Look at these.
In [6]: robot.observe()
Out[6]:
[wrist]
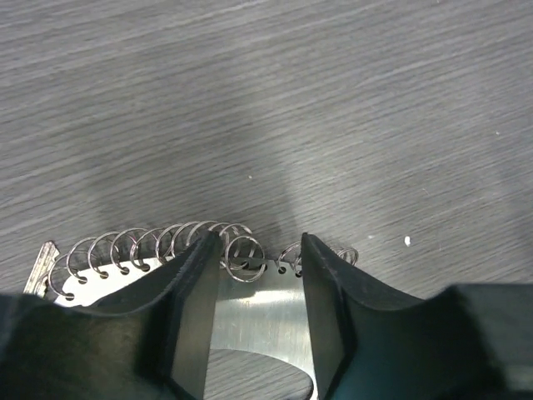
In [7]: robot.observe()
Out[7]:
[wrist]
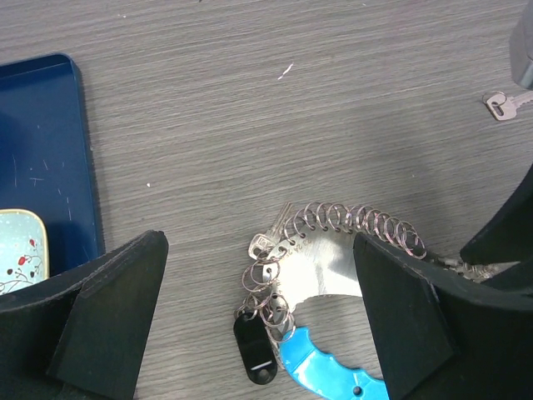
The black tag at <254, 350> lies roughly 11.2 cm from the fingertips.
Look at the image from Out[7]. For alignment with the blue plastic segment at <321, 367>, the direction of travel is right.
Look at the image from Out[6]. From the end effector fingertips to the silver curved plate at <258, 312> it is 4.6 cm.
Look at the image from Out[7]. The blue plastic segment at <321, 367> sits 22.0 cm from the camera.
